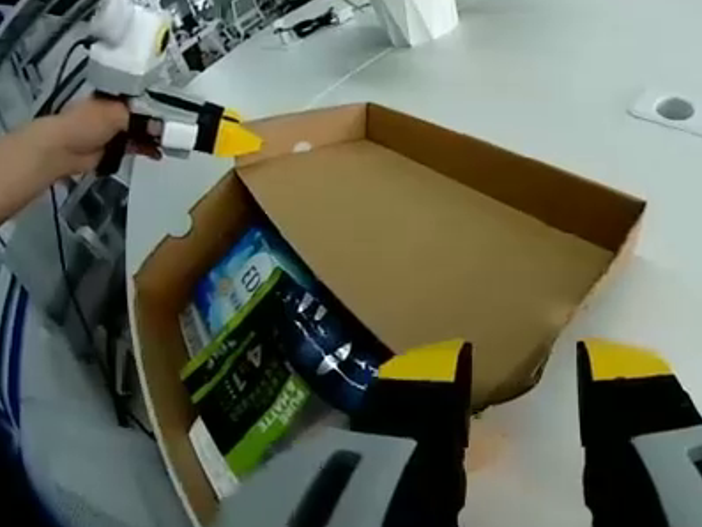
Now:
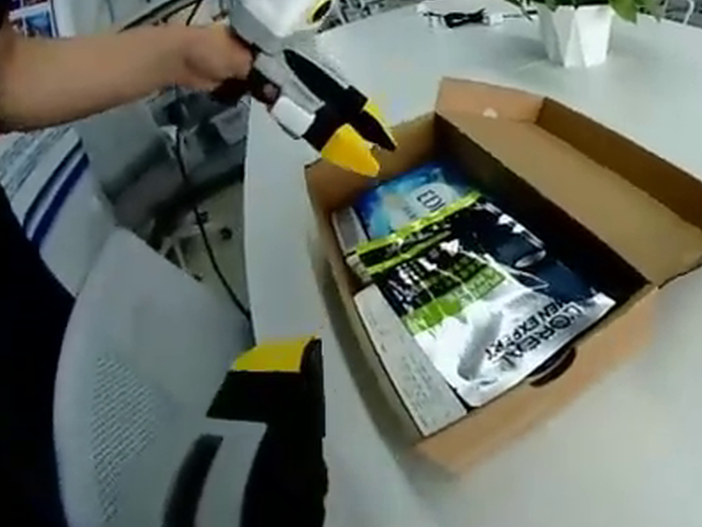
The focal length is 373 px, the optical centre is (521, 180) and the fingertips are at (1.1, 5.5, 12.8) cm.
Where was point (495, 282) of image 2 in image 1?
[299, 399]
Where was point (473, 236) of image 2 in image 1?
[273, 335]
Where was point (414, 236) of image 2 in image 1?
[225, 344]
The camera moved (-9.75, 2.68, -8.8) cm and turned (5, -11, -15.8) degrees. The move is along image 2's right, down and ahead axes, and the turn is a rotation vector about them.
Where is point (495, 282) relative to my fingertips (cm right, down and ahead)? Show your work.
Match in image 1: (299, 399)
Lens distortion: too large to triangulate
Estimated depth: about 24.3 cm
Right of the camera: about -1.8 cm
Down from the camera: about 6.9 cm
Offset = (right, down, depth) - fingertips = (-1.8, 6.9, 24.3) - (1.1, 5.5, 12.8) = (-2.9, 1.4, 11.5) cm
Would the fingertips close on that exact spot? no
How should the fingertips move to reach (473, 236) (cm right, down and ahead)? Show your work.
Match in image 1: (273, 335)
Lens distortion: too large to triangulate
Estimated depth: about 28.2 cm
Right of the camera = (x - centre x) * depth / focal length = (473 - 521) * 28.2 / 373 = -3.6 cm
Down from the camera = (y - centre y) * depth / focal length = (236 - 180) * 28.2 / 373 = 4.2 cm
Offset = (right, down, depth) - fingertips = (-3.6, 4.2, 28.2) - (1.1, 5.5, 12.8) = (-4.7, -1.3, 15.4) cm
Would the fingertips close on that exact spot? no
